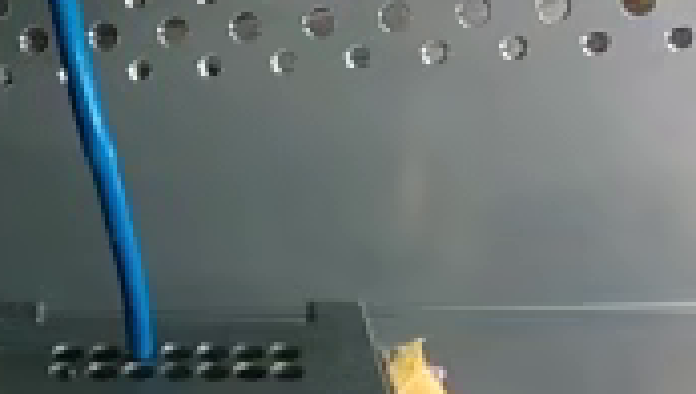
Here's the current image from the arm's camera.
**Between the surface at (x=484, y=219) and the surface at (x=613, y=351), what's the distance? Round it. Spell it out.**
Two inches

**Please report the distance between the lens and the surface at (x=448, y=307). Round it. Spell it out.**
Thirteen inches

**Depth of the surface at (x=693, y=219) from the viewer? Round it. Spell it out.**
Thirteen inches

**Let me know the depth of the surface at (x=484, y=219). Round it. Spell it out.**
Thirteen inches

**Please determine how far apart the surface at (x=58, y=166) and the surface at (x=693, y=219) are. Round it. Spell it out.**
Seven inches

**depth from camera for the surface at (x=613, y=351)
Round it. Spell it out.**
Thirteen inches

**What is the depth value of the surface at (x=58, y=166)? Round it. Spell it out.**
Thirteen inches

